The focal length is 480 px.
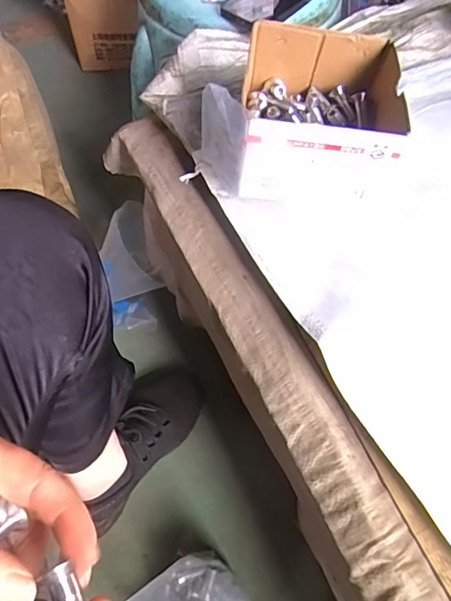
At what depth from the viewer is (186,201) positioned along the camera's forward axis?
47.4 centimetres

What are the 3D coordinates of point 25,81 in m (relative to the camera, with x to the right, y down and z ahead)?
(-0.420, -0.460, 1.007)

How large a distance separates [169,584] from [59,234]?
419mm

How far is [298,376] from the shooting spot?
38.7cm

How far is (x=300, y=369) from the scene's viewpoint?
390 mm

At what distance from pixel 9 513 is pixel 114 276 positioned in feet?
1.444

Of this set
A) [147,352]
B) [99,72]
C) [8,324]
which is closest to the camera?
[8,324]

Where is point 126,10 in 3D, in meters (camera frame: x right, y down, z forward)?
(-0.188, -0.550, 0.908)

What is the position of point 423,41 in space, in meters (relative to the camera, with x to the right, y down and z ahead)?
(0.232, -0.303, 0.561)

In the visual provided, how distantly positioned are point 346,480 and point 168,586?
0.302 m

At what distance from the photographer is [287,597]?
1.884 feet

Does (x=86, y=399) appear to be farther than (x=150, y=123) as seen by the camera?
No

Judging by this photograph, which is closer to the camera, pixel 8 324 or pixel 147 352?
pixel 8 324

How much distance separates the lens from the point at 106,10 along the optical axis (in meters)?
0.922

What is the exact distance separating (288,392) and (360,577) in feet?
0.464

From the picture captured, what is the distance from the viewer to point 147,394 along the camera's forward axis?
0.647 metres

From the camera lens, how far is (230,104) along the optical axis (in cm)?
36.2

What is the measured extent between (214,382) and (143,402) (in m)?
0.106

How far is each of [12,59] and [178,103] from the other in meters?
0.718

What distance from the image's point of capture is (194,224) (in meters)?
0.466

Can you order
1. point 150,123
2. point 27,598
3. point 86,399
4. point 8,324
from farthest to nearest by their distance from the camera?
point 150,123 > point 86,399 > point 8,324 > point 27,598

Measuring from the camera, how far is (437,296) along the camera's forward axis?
1.271 feet

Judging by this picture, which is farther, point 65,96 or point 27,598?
point 65,96
